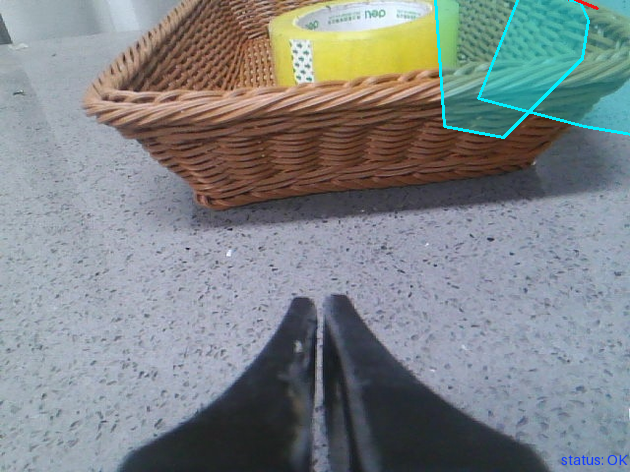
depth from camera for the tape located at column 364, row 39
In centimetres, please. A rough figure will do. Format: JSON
{"answer_cm": 25}
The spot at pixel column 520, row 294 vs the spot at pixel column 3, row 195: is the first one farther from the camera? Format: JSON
{"answer": false}
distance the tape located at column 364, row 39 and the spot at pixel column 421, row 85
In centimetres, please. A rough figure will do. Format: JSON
{"answer_cm": 8}
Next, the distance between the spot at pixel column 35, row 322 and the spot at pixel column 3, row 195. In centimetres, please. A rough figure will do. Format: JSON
{"answer_cm": 13}
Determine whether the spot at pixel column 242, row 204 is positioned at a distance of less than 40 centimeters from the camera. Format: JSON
{"answer": true}
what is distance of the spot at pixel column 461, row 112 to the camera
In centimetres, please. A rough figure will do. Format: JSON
{"answer_cm": 19}
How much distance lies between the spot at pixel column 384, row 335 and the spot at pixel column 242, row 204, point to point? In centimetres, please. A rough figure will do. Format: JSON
{"answer_cm": 11}
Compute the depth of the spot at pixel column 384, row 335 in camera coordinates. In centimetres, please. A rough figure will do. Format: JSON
{"answer_cm": 17}
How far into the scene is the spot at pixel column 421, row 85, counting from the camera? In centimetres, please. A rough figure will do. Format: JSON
{"answer_cm": 18}
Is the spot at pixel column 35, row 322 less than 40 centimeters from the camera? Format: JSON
{"answer": true}
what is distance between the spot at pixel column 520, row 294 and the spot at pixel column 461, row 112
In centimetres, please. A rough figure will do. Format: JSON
{"answer_cm": 7}
